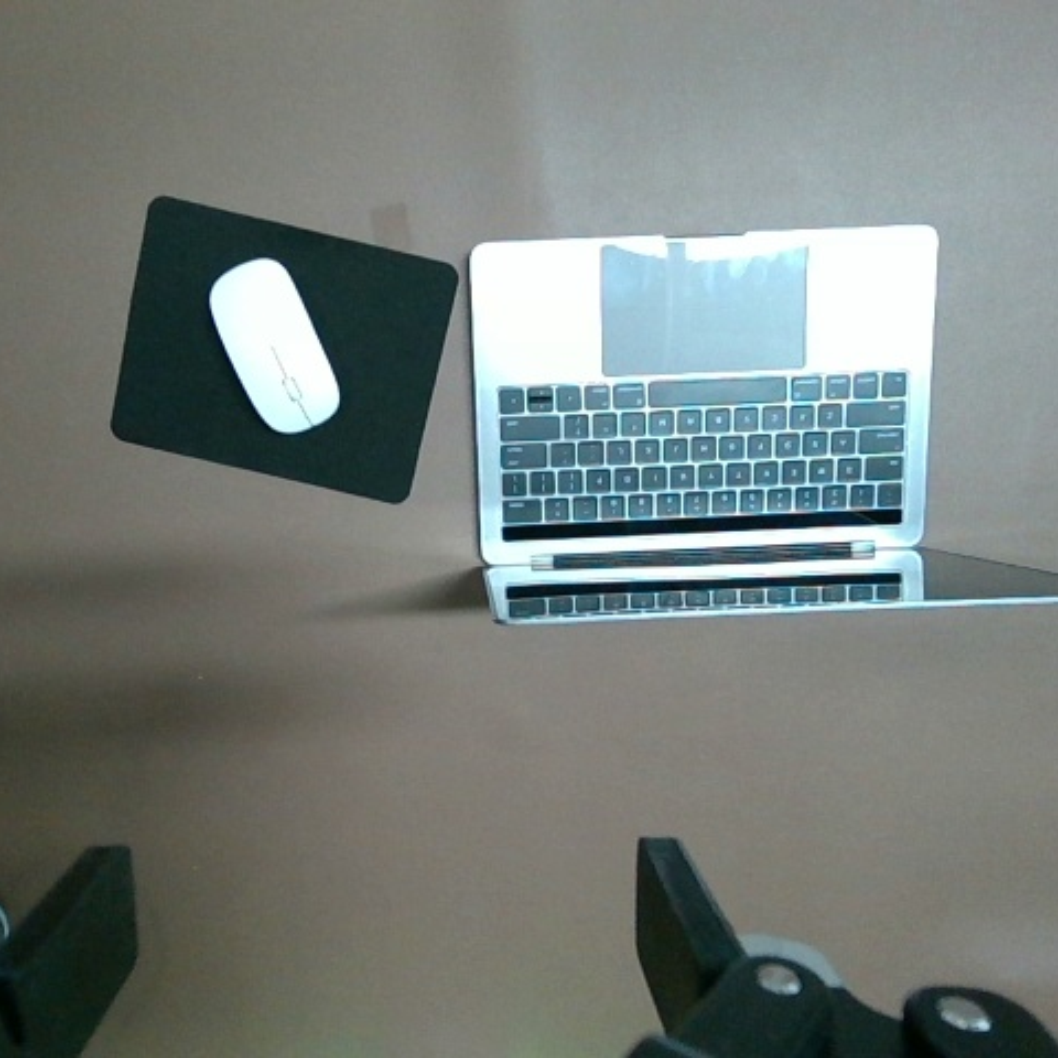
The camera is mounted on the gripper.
Q1. Answer true or false: the white mouse at pixel (x=272, y=342) would be the shorter one if set beside the black mousepad at pixel (x=380, y=303).
A1. True

Q2. If the image centre were the origin and the x-axis pointed left, would the white mouse at pixel (x=272, y=342)'s x value be negative or positive?
A2. Positive

Q3. Is there more horizontal room between the white mouse at pixel (x=272, y=342) and the right edge of the photo than between it and the left edge?
A3. Yes

Q4. If we cropped this photo down to only its right half, would the laptop at pixel (x=704, y=408) still be in it?
A4. Yes

Q5. Suppose a life-size photo of the white mouse at pixel (x=272, y=342) is scaled to the real-world size of the black mousepad at pixel (x=380, y=303). Does it get reduced?
A5. No

Q6. If the black mousepad at pixel (x=380, y=303) drifted to the right in the image and the laptop at pixel (x=704, y=408) didn't move, would the two get closer horizontally?
A6. Yes

